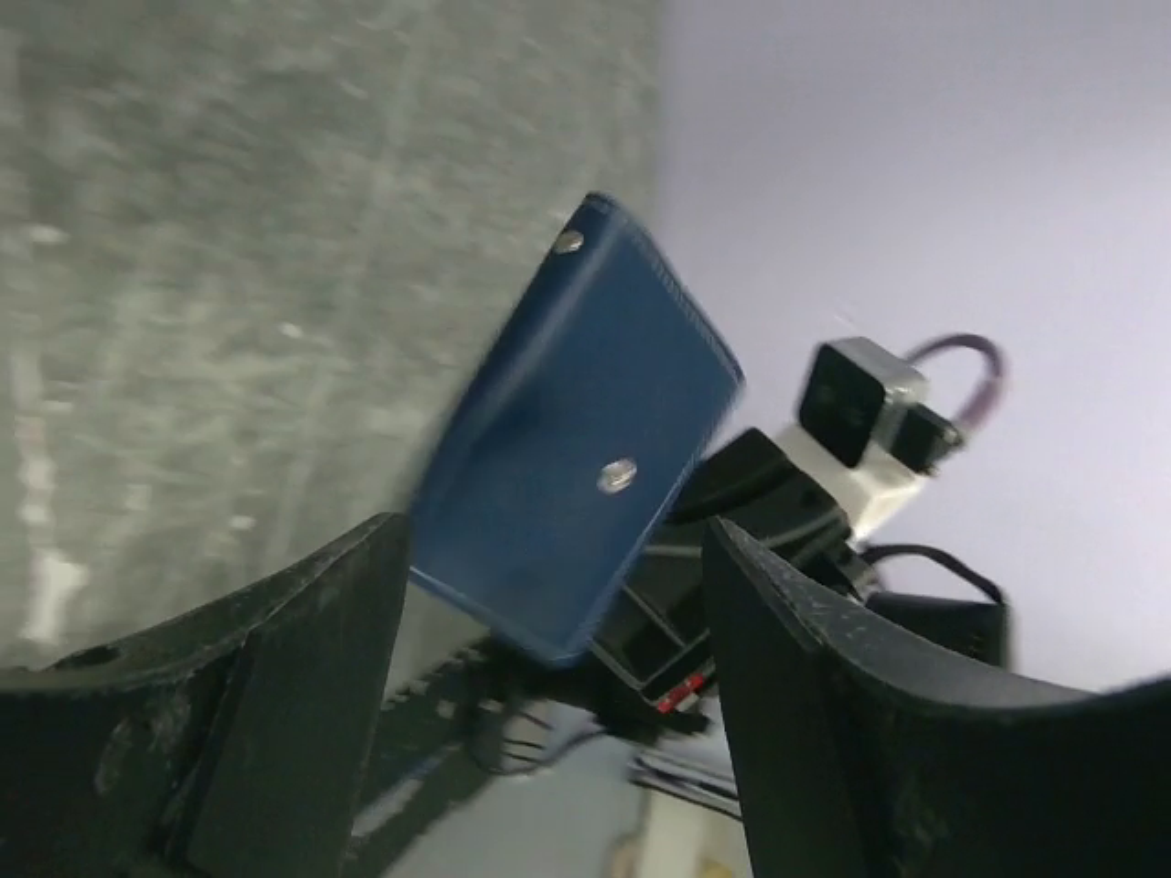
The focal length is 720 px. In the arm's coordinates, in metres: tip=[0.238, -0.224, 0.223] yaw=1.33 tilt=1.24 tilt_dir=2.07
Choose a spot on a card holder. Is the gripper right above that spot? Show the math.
Card holder: pixel (608, 383)
Going straight down, the gripper lands at: (441, 513)
Error right in the picture ≈ 0.039 m
Error up in the picture ≈ 0.028 m
Picture right, in the arm's axes = (cos(yaw), sin(yaw)) = (cos(1.33), sin(1.33)) = (0.238, 0.971)
Picture up, in the arm's axes = (-sin(yaw), cos(yaw)) = (-0.971, 0.238)
Move = error right × picture right + error up × picture up = 0.039 × (0.238, 0.971) + 0.028 × (-0.971, 0.238) = (-0.018, 0.045) m
Goal = tip + move = (0.238, -0.224) + (-0.018, 0.045) = (0.220, -0.179) m
Length of the move = √((-0.018)² + 0.045²) = 0.048 m
Lined up (within 0.02 m)? 0.048 ≥ 0.02, so no
